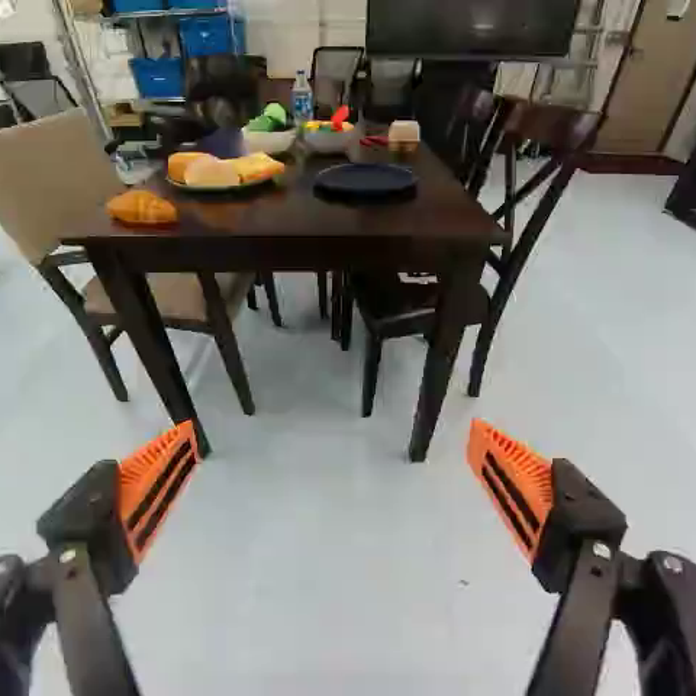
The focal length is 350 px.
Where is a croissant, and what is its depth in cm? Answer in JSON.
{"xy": [142, 208], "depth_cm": 62.2}
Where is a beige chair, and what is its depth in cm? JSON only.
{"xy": [45, 181], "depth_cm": 85.9}
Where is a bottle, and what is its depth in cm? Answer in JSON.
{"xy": [300, 99], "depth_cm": 108.8}
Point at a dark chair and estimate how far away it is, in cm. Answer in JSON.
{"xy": [556, 129], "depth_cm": 78.1}
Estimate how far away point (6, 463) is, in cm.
111.1
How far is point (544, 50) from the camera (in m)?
2.791
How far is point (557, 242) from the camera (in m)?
2.306
